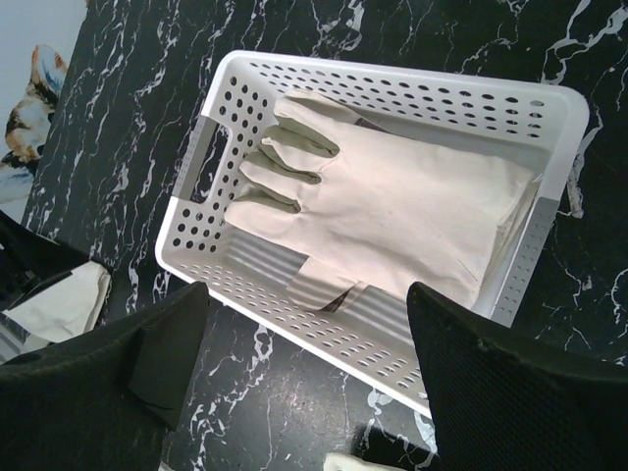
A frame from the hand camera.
Question: In this wrist-cam shot, is the basket at (531,125) right of the fingers? Yes or no?
Answer: Yes

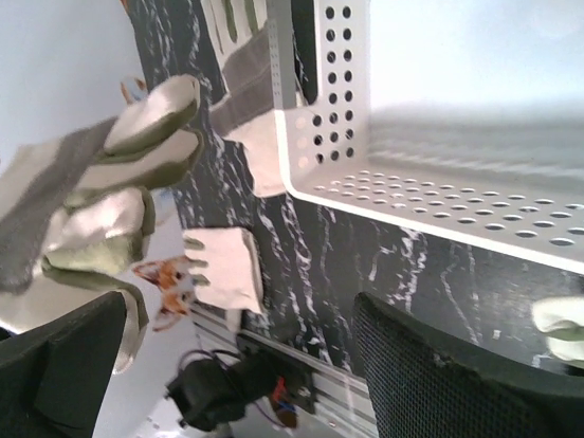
Question: In this wrist-cam shot, is the glove at (66,223) right of the fingers? Yes or no?
Answer: No

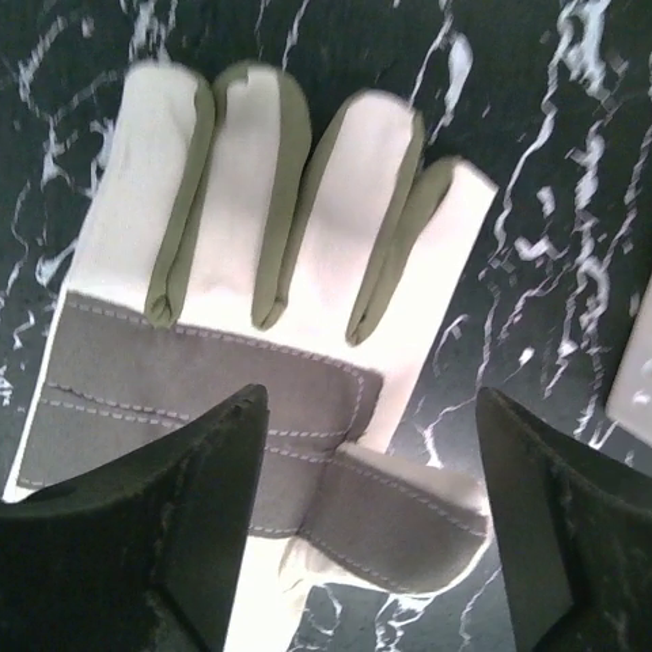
Question: In this wrist-cam shot, is the glove at (223,275) right of the fingers? Yes or no?
Answer: No

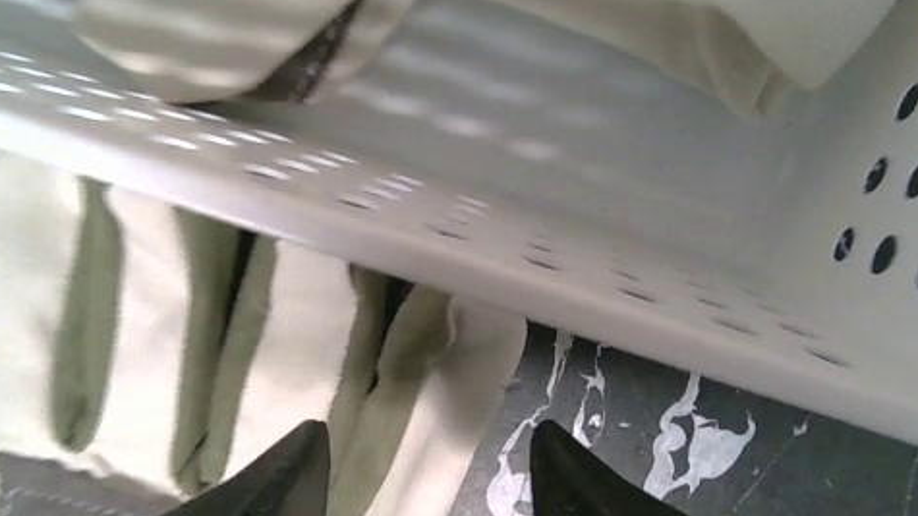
Question: In this wrist-cam shot, is the white storage basket at (849,258) right of the fingers? Yes or no?
Answer: Yes

